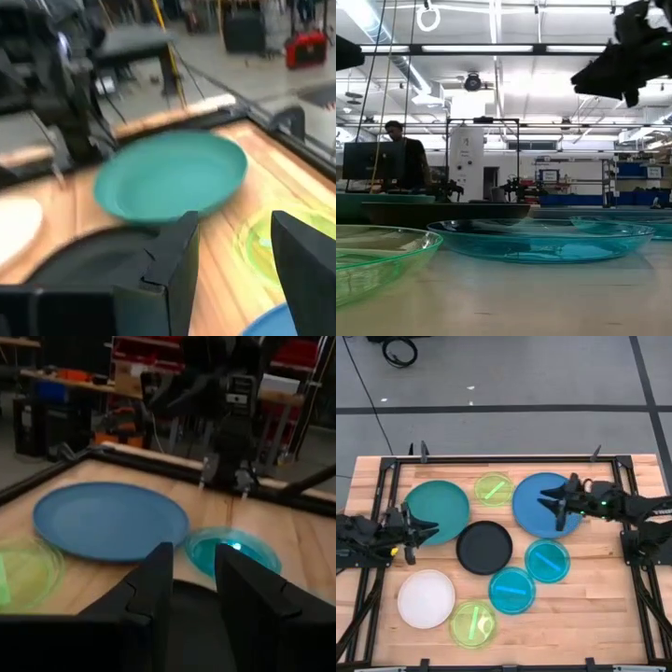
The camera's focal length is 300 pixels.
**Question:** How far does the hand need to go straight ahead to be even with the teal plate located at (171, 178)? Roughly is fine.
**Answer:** 16 inches

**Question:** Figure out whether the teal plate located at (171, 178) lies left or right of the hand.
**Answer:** left

